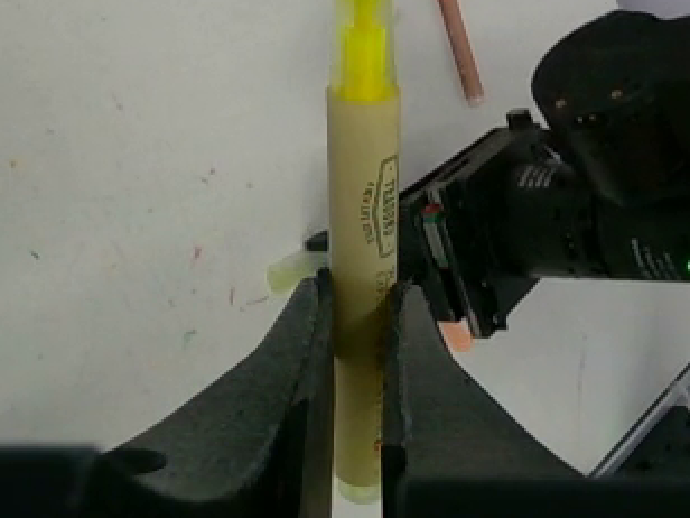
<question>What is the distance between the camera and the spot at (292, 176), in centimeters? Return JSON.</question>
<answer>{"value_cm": 46.8}</answer>
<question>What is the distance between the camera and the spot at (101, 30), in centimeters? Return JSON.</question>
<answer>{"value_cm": 40.4}</answer>
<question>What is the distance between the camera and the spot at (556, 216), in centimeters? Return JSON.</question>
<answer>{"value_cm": 38.4}</answer>
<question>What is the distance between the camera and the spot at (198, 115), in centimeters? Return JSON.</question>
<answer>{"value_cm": 43.3}</answer>
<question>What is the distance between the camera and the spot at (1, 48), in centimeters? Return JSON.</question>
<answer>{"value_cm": 37.0}</answer>
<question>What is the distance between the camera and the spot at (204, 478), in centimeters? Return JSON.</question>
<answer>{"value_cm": 7.3}</answer>
